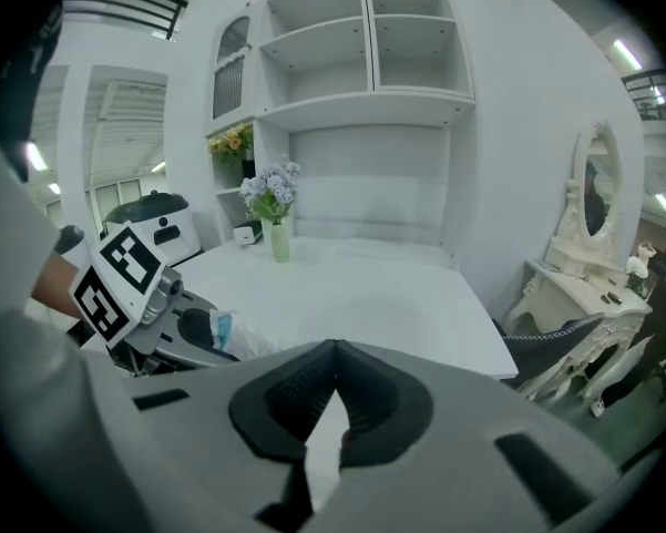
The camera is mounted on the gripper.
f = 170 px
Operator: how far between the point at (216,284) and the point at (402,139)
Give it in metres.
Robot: 0.838 m
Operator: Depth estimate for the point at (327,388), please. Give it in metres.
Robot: 0.091 m
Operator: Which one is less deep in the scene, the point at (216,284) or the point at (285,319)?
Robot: The point at (285,319)
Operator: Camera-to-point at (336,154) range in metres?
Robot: 0.643 m
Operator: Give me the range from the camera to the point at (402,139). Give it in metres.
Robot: 0.535 m
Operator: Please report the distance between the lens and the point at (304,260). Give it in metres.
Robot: 0.558 m
